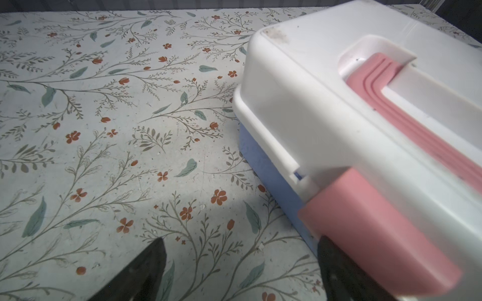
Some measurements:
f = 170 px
how far left right up down to get on the latch located at [378, 229]
Measure in cm. -> The offset is 5.6 cm right and 3.0 cm up.
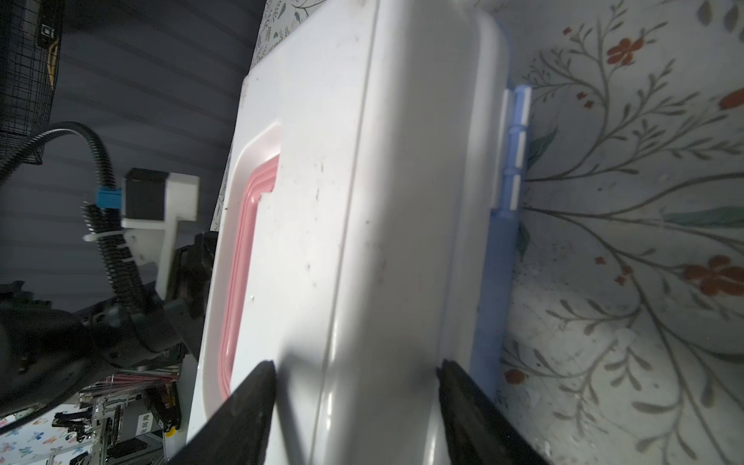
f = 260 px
how far left right up down to get on the white lid located at [362, 181]
Measure in cm. -> The offset is 0.2 cm right and 6.5 cm up.
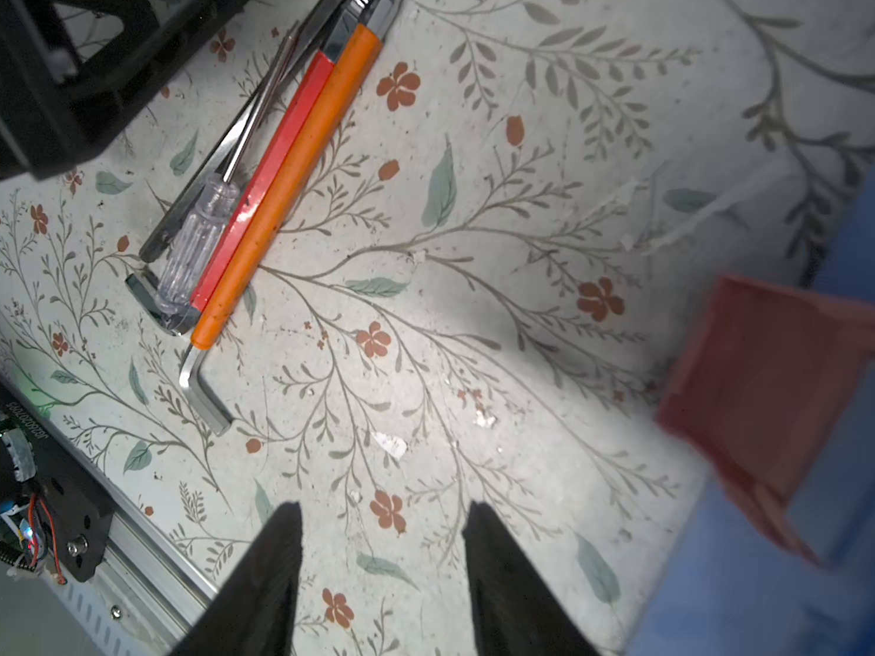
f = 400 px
how far left right up down to get on the orange-sleeved hex key located at [292, 174]
Measure in cm. -> The offset is 3.8 cm left and 5.6 cm up.
